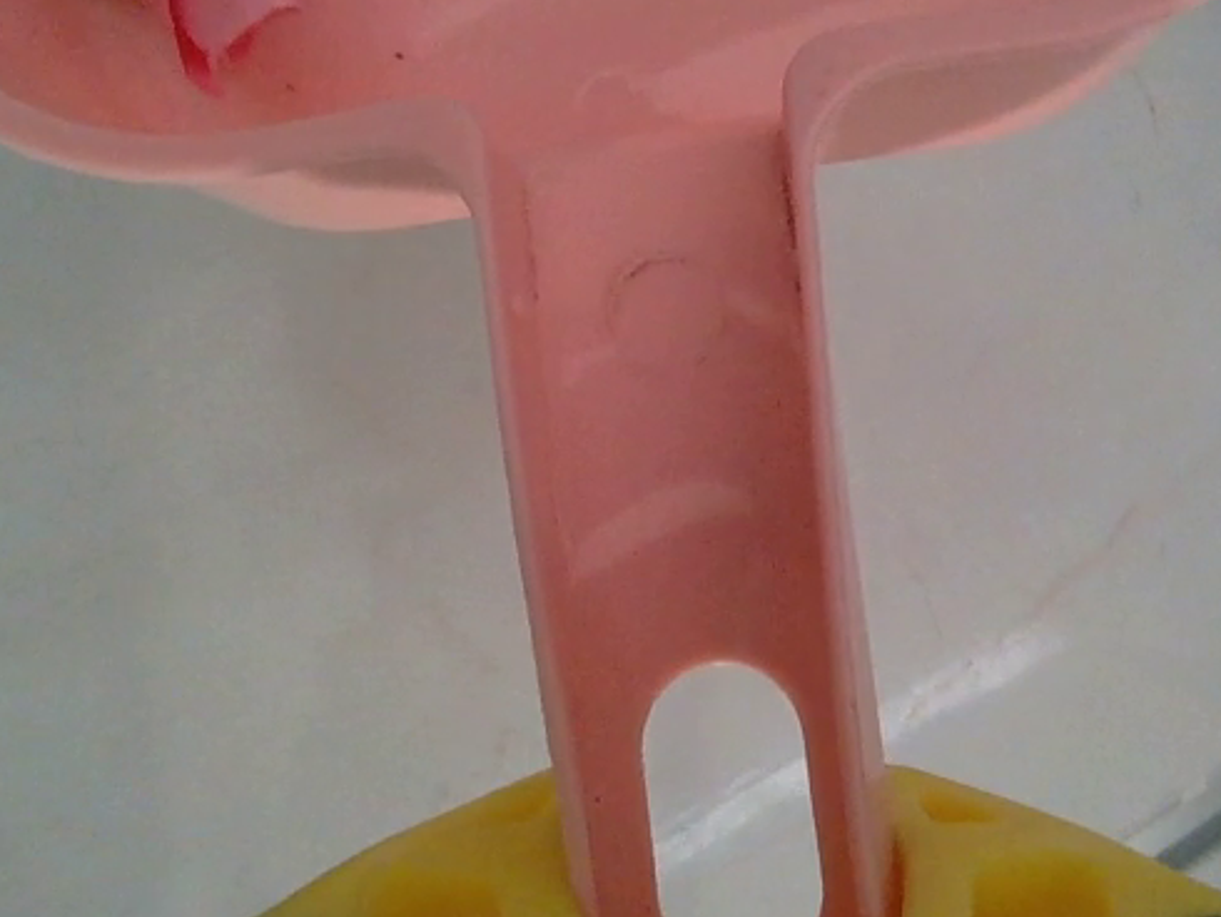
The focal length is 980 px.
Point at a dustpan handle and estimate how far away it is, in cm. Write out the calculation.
Pixel: (649, 265)
Opposite edges: (534, 628), (853, 586)
Size in pixels = sqrt((853 - 534)**2 + (628 - 586)**2) = 322 px
Real size ~ 2.4 cm
Depth = focal length * real size / size in pixels = 980 * 2.4 / 322 = 7.3 cm
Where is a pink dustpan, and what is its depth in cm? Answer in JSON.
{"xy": [626, 53], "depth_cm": 11.0}
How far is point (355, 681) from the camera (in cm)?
22.3
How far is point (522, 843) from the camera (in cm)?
7.5
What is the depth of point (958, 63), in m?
0.073
